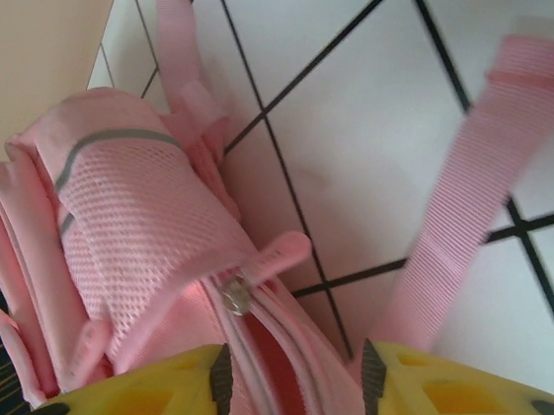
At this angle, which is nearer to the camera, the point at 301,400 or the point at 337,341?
the point at 301,400

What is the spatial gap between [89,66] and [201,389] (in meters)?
0.475

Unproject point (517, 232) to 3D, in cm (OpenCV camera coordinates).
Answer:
(7.9, 0.8, 12.5)

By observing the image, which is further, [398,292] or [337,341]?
[337,341]

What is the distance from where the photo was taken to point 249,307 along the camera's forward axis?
0.150 m

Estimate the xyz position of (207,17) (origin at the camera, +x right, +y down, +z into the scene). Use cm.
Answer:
(-4.3, -11.9, 24.7)

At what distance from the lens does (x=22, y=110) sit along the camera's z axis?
504mm

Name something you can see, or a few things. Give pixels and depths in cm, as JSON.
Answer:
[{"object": "flat pink webbing strap", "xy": [476, 175], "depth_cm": 13.3}, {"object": "small metal zipper slider", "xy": [235, 296], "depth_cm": 15.0}]

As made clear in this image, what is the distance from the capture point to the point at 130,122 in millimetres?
206

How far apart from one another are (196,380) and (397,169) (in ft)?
0.386

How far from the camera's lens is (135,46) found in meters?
0.340

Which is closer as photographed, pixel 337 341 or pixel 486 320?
pixel 486 320

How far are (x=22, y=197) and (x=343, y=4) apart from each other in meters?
0.198

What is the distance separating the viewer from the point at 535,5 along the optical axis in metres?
0.113

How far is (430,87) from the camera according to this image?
0.142 meters

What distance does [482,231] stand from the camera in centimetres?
13.4

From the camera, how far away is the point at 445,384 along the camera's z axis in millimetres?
67
